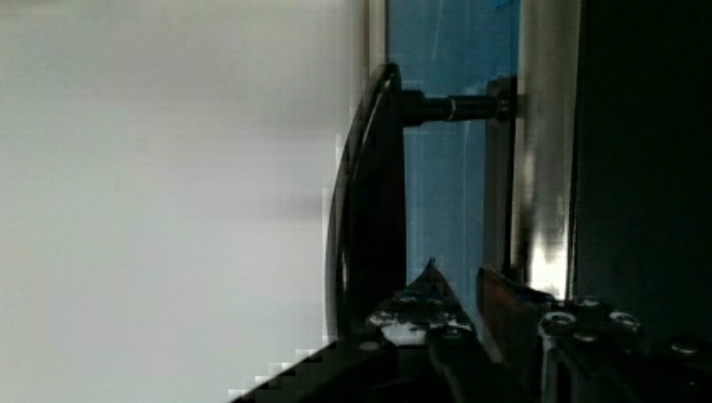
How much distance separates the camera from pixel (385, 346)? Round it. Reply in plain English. Relative to the camera, pixel (385, 346) sits at a depth of 0.11 m.
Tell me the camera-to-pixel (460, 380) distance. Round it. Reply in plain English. Along the camera's viewing axis, pixel (460, 380) is 0.08 m out.
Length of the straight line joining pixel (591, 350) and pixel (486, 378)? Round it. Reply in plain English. The actual distance between pixel (591, 350) and pixel (486, 378) is close to 0.04 m.
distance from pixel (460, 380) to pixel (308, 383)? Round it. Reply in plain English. The segment joining pixel (460, 380) and pixel (308, 383) has a length of 0.03 m.
